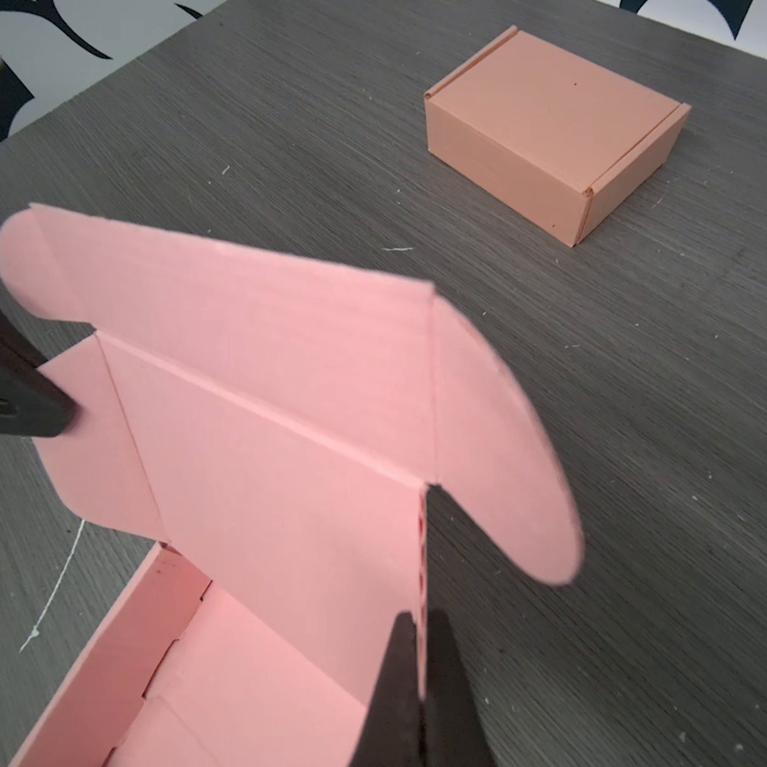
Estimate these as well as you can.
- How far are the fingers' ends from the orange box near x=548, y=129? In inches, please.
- 11.8 in
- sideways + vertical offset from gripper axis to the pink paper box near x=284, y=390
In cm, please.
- left 3.1 cm; up 4.1 cm
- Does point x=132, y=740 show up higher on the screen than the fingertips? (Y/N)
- N
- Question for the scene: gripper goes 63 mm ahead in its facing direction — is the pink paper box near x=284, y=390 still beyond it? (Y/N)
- N
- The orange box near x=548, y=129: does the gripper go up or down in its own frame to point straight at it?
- up
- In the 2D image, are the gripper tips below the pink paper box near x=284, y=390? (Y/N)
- Y
